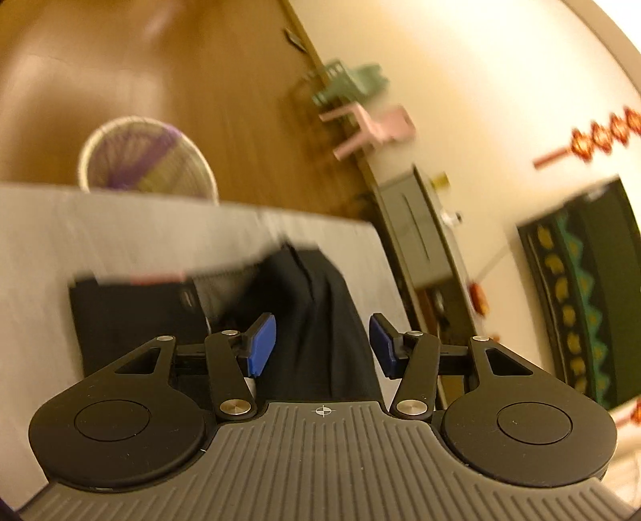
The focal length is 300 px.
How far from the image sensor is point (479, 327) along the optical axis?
61.30 inches

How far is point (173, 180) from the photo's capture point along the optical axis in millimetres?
539

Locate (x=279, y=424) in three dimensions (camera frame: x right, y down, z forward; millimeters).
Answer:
(-11, 38, 58)

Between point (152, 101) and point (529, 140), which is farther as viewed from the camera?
point (529, 140)

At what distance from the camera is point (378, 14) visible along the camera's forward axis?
2077mm

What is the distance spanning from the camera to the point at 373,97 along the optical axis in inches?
85.07

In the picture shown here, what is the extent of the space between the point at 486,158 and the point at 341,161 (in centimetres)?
99.0

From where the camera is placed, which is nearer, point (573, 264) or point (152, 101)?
point (152, 101)

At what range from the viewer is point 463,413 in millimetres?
56

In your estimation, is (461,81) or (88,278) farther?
(461,81)

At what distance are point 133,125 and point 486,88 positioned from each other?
213.9 cm

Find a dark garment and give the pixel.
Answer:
[316,304]

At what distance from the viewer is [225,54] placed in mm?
1347

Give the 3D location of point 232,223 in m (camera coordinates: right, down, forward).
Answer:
(-0.100, -0.029, 0.302)

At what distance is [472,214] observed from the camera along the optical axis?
178.0 cm

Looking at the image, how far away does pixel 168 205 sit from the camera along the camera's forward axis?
0.785 feet

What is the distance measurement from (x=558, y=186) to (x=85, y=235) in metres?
2.119

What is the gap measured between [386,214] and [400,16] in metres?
1.867
